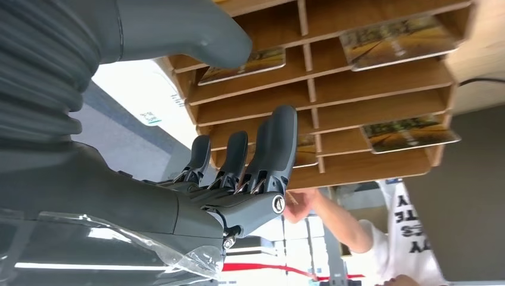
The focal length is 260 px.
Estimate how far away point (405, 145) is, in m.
0.175
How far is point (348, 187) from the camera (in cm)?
293.0
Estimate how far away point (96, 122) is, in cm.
167.6
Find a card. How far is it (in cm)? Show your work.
Position in the image: (418, 132)
Opposite edges: (368, 140), (446, 128)
Size in pixels = √((446 - 368)² + (140 - 128)²) = 79 px
True size ≈ 5.4 cm
Depth = focal length × true size / size in pixels = 260 × 5.4 / 79 = 17.8 cm
